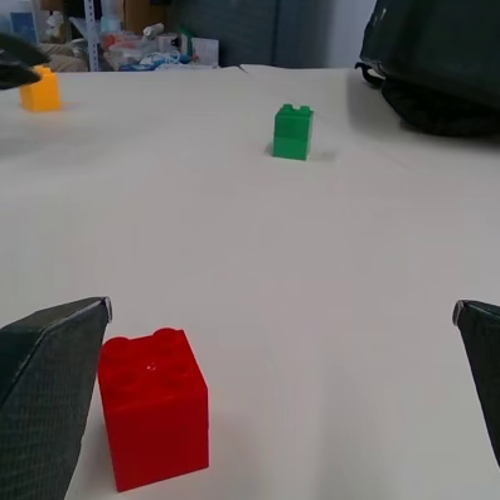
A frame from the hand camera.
- The red cube at [155, 408], length end to end?
- Around 1.9 in
- More than 0.8 in wide: is that true of the red cube at [155, 408]? True or false?
- True
- Camera-to-red cube at [155, 408] range?
- Around 5.8 in
